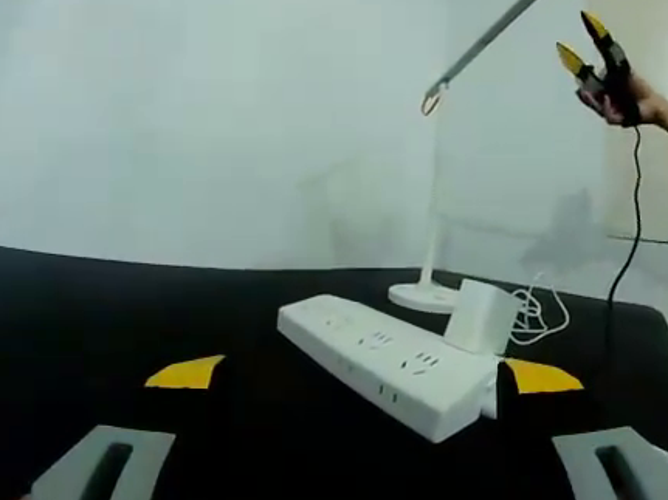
Tell me how far into the scene pixel [597, 301] sits, measured from the camera.
Options: 27.5 centimeters | 81.3 centimeters | 39.5 centimeters | 56.7 centimeters
Answer: 56.7 centimeters
I'd like to know the distance between pixel [313, 260] and pixel [501, 197].
Options: 241.1 centimeters | 117.1 centimeters | 56.8 centimeters
Answer: 56.8 centimeters
I want to know how far pixel [526, 273] is from the camera.
Options: 128.6 centimeters | 79.5 centimeters
Answer: 79.5 centimeters
